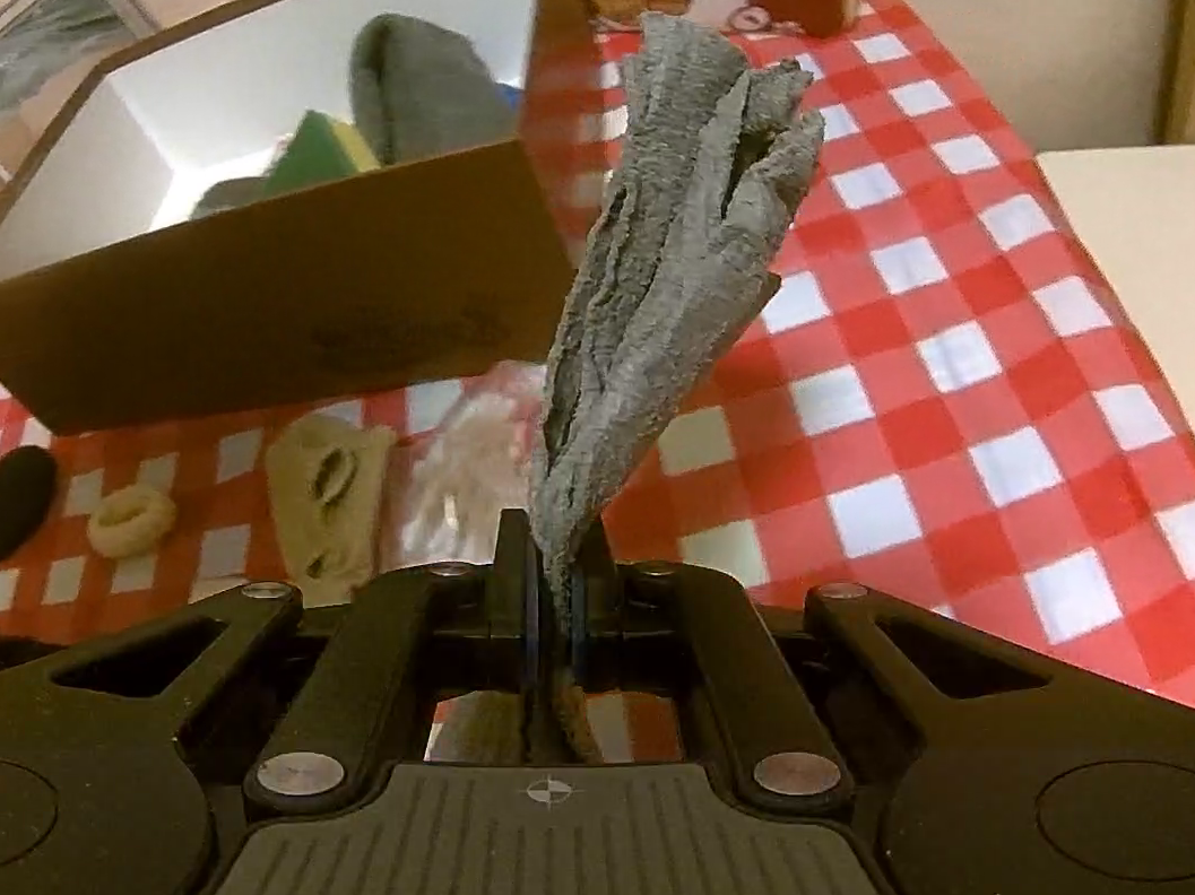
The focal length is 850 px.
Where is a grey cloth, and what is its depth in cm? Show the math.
Position in the image: (421, 84)
Edges: (350, 97), (487, 68)
Size in the image = sqrt((487 - 350)**2 + (97 - 68)**2) = 140 px
True size ~ 7.4 cm
Depth = focal length * true size / size in the image = 850 * 7.4 / 140 = 44.9 cm
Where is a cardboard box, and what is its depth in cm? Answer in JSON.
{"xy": [112, 307], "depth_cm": 35.0}
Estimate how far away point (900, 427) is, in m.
0.293
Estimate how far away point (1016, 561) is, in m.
0.243
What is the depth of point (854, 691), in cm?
7.3
